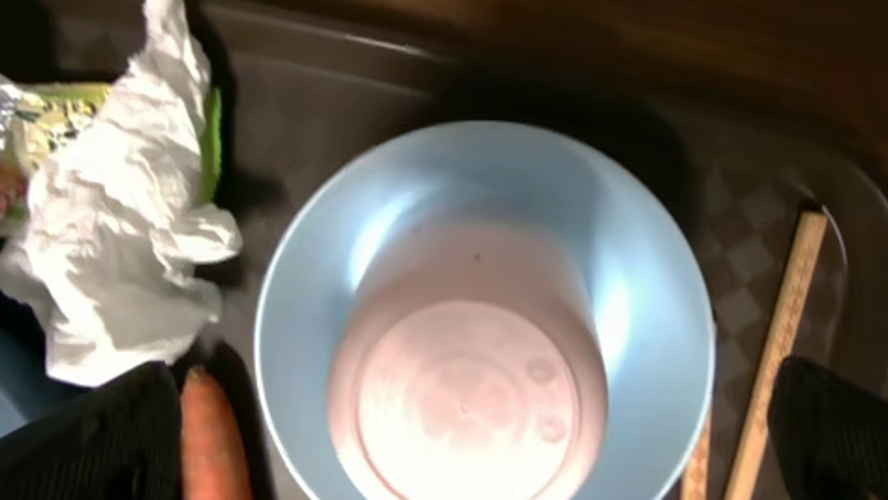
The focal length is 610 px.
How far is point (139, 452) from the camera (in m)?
0.086
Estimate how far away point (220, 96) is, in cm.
20.1
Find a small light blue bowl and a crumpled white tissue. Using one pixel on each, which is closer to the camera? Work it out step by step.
Small light blue bowl: pixel (485, 211), depth ≈ 15.4 cm
Crumpled white tissue: pixel (109, 258), depth ≈ 17.9 cm
Comparison: 15.4 < 17.9
Closer to the camera: small light blue bowl
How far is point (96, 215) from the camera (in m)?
0.181
